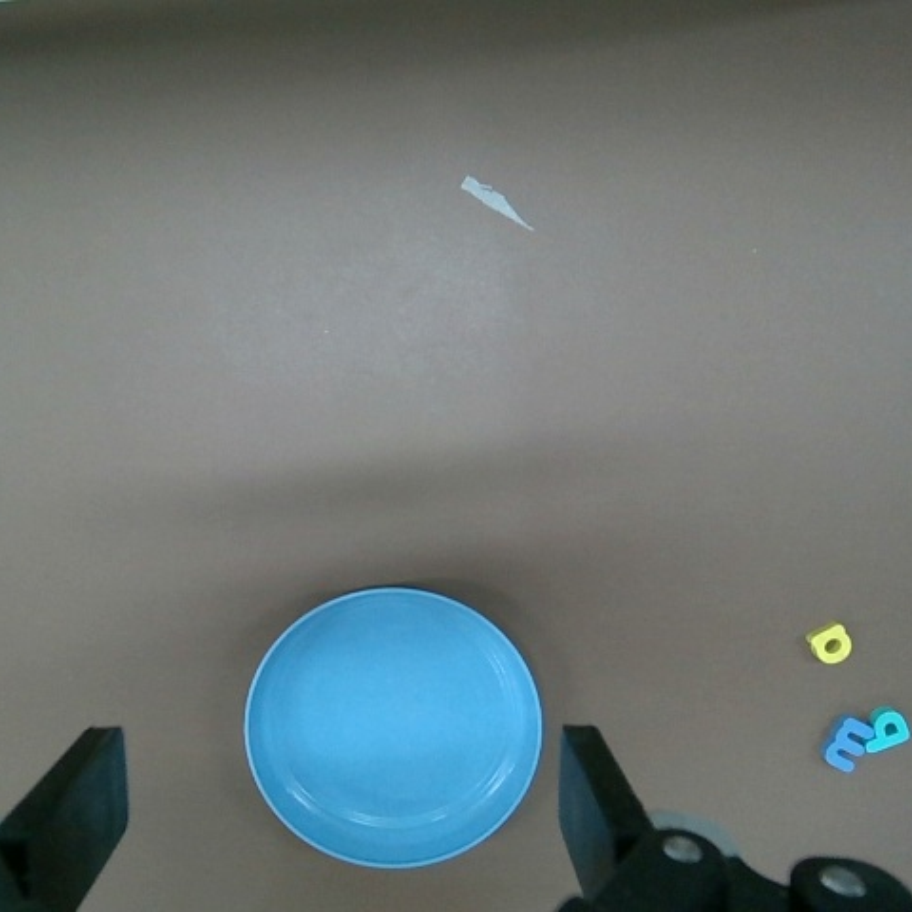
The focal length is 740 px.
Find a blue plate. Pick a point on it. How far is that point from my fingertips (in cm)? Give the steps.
Where the fingertips would meet: pixel (345, 742), depth ≈ 16.4 cm
Blue plate: pixel (396, 711), depth ≈ 51.1 cm
Ahead = object depth − fingertip depth = 51.1 − 16.4 = 34.7 cm
Right of the fingertips ≈ 1.4 cm
Down from the fingertips ≈ 11.0 cm
Distance = √(ahead² + right² + down²) = √(34.7² + 1.4² + 11.0²) = 36.4 cm
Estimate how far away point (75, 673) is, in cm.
51.5
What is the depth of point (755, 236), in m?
0.477
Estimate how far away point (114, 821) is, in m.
0.145
